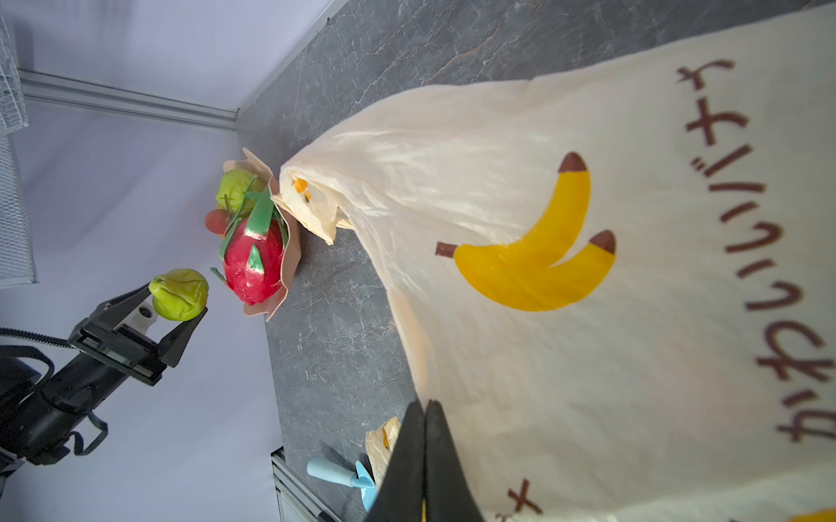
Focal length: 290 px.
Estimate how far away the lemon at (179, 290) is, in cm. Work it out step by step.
Physical size: about 6.9 cm
Edge pixels: (174, 269), (186, 320)
Size in pixels = sqrt((186 - 174)^2 + (320 - 269)^2) = 52 px
Distance from the camera = focal length * physical size / size in pixels = 290 * 6.9 / 52 = 38.5 cm
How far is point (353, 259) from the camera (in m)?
0.39
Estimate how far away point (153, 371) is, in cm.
37.8
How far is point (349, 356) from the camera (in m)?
0.42
